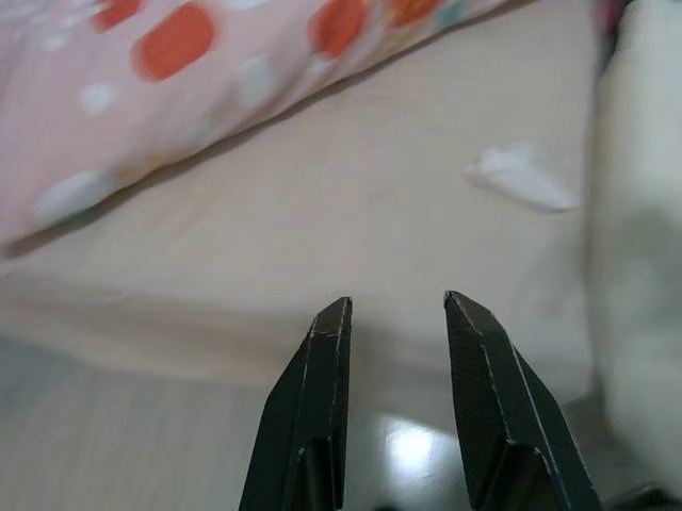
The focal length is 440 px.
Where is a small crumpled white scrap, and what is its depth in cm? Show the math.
Position in the image: (521, 175)
Endpoints: (479, 153), (578, 194)
Apparent size = sqrt((578 - 479)**2 + (194 - 153)**2) = 107 px
Actual size ~ 8.4 cm
Distance from the camera = focal length * actual size / apparent size = 440 * 8.4 / 107 = 34.5 cm
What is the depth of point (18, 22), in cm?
36.9
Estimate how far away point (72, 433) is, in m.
0.77
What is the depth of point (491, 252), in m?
0.34
